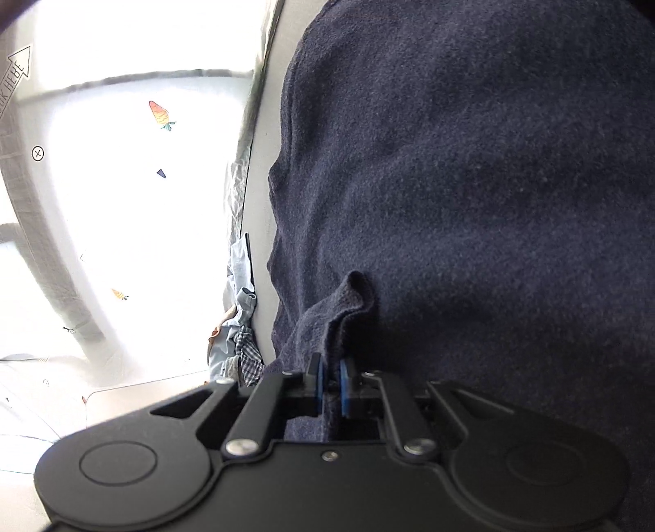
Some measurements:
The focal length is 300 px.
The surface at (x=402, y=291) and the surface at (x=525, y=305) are 5.4cm apart.
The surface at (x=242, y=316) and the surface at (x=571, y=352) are 61.5cm apart.
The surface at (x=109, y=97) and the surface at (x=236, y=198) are 33.1cm apart.
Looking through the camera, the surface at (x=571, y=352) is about 7.1cm away.
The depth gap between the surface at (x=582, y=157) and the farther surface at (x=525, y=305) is 2.2cm.
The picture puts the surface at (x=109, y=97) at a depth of 30.4cm.
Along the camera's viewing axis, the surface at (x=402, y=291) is 12.7cm out.
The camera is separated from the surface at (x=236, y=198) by 57.7cm.
